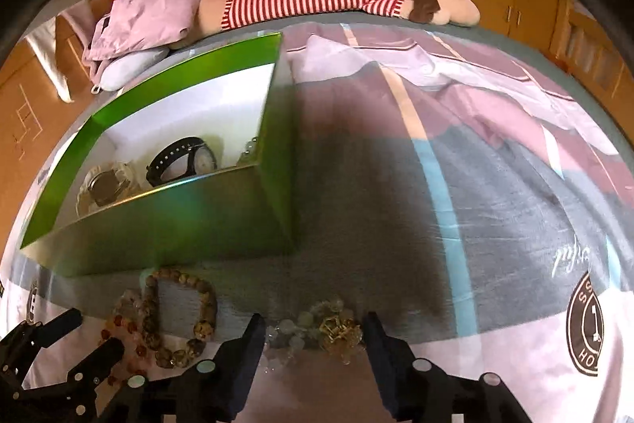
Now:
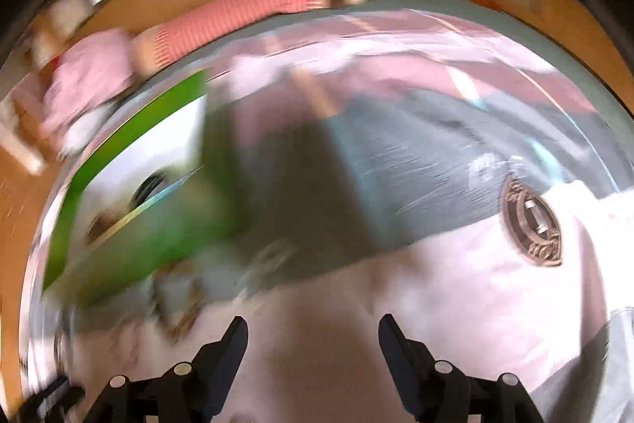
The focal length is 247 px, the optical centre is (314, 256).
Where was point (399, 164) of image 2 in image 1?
[491, 226]
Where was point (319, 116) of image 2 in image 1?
[405, 134]
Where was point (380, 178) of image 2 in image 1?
[470, 236]
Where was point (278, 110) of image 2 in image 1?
[357, 109]
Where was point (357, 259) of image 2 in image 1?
[428, 334]
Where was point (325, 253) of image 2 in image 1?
[392, 317]
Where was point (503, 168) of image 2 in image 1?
[584, 264]
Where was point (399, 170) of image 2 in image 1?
[490, 233]
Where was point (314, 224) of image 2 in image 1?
[386, 274]
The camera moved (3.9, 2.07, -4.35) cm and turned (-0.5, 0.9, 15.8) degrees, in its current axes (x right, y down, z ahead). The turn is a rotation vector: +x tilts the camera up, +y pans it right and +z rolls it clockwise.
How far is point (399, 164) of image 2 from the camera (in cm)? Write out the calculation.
Same point in image 1: (491, 226)
Lens distortion: too large to triangulate
Estimated depth ~ 18.0 cm
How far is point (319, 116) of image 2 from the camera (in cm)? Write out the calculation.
Same point in image 1: (405, 134)
Lens distortion: too large to triangulate
Estimated depth ~ 22.2 cm
